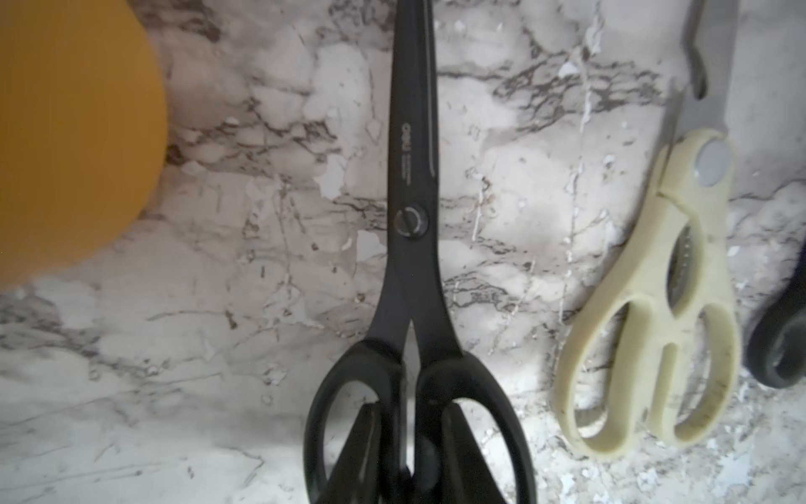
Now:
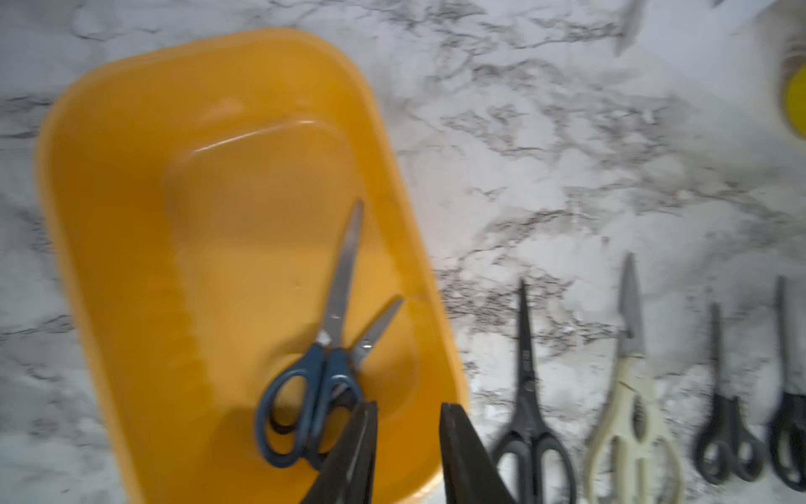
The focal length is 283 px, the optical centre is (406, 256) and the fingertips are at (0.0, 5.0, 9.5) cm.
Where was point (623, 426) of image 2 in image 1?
[651, 283]
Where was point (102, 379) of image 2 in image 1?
out of view
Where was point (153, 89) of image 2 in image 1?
out of view
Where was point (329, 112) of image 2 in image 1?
out of view
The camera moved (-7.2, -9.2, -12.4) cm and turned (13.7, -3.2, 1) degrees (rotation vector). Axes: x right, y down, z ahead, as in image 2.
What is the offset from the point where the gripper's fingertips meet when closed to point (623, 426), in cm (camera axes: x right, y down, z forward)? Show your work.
Same point in image 1: (651, 283)
Lens distortion: small
Without the rotation = (651, 283) rotated by (-13.7, 3.2, -1) degrees = (696, 353)
Disparity in x = 696 - 623 = 73 px
Pixels from centre = 696 - 406 = 290 px
Depth = (focal length × move right - pixels from centre × move ahead) / disparity = (283 × (-7.2) - 290 × (-12.4)) / 73 = (-2037.6 - (-3596)) / 73 = 1558.4 / 73 = 21.3 cm
Right of the camera ≈ 16.3 cm
Down from the camera ≈ 12.0 cm
Offset = (right, down, depth) - fingertips = (16.3, 12.0, 21.3) - (0.0, 5.0, 9.5) = (16.3, 7.0, 11.8) cm
Would closing now pinch that exact spot? no
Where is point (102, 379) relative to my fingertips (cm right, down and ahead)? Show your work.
Same point in image 1: out of view, so can't triangulate
Estimated depth ≈ 13.5 cm
Right of the camera ≈ -14.6 cm
Down from the camera ≈ 5.5 cm
Offset = (right, down, depth) - fingertips = (-14.6, 5.5, 13.5) - (0.0, 5.0, 9.5) = (-14.6, 0.5, 4.0) cm
Would closing now pinch that exact spot? no
